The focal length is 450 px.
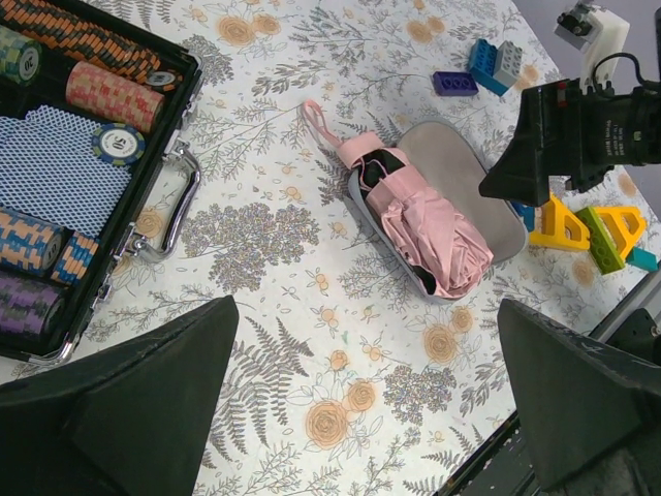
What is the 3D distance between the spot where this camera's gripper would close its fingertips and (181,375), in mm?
62

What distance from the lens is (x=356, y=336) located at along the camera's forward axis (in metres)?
0.435

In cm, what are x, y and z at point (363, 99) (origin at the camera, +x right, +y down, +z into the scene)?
(4.1, -18.0, 53.9)

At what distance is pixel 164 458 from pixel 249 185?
0.367 m

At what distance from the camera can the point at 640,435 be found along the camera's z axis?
6.6cm

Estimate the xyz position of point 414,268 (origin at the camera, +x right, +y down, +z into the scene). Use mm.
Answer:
(84, 20, 436)

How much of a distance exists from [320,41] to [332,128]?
0.123 meters

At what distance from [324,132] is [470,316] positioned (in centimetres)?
26.4

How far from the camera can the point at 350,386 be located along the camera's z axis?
41.6 cm

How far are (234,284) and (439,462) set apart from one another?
0.851 ft

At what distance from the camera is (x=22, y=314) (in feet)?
1.028

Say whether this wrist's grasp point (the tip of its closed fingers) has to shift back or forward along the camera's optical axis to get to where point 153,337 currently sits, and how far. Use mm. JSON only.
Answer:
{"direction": "back", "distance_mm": 40}

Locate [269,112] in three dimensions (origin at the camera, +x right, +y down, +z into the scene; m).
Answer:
(-0.065, -0.146, 0.488)

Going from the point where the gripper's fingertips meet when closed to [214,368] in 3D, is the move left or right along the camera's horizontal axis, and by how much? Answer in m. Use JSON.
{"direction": "left", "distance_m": 0.045}

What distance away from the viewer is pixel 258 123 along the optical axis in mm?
478

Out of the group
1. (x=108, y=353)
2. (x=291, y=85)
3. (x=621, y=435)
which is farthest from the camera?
(x=291, y=85)

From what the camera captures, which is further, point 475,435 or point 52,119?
point 475,435

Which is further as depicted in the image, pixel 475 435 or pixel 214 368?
pixel 475 435

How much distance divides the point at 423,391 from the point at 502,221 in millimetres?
214

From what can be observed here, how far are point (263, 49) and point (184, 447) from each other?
489 millimetres

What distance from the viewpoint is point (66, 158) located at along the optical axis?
37.3 centimetres

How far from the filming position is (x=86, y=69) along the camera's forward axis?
1.259 feet

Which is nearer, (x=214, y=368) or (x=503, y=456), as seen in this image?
(x=214, y=368)

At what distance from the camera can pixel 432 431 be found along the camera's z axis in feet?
1.403

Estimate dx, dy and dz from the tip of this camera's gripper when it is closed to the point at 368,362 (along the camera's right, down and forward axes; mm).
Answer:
(26, 91, 281)

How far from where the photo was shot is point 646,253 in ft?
2.015

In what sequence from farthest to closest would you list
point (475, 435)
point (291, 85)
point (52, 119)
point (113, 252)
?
1. point (291, 85)
2. point (475, 435)
3. point (52, 119)
4. point (113, 252)
